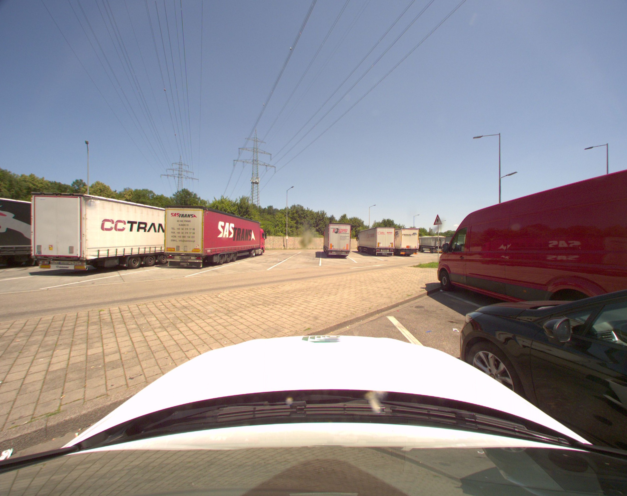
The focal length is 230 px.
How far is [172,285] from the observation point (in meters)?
9.49

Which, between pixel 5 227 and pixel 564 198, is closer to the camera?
pixel 564 198

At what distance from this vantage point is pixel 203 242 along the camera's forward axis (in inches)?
591

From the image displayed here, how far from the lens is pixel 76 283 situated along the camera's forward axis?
10.0 meters

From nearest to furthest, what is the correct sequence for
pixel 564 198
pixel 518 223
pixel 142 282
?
pixel 564 198 < pixel 518 223 < pixel 142 282

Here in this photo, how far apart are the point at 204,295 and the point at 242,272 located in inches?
310

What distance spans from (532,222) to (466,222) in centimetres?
238

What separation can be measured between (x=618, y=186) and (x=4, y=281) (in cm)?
1923

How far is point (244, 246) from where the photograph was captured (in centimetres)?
2292

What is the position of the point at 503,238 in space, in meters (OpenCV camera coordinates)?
(4.15, -0.17, 5.25)

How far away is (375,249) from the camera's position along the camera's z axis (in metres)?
33.2

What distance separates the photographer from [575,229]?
12.0 ft

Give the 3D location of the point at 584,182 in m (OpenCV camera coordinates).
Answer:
(4.10, -0.98, 3.61)

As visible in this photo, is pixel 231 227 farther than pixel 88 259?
Yes

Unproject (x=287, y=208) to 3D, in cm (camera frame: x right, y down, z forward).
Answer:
(-731, -919, 5679)

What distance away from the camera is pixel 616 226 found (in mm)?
3140

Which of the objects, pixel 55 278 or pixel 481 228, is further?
pixel 55 278

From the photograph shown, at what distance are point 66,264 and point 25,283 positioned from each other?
6.49ft

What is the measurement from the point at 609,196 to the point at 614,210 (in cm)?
22

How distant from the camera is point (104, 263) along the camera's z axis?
1274 centimetres

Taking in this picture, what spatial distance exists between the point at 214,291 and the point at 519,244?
8283mm

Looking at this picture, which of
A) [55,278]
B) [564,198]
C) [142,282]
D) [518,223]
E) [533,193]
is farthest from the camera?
[55,278]

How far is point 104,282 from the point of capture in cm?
1024
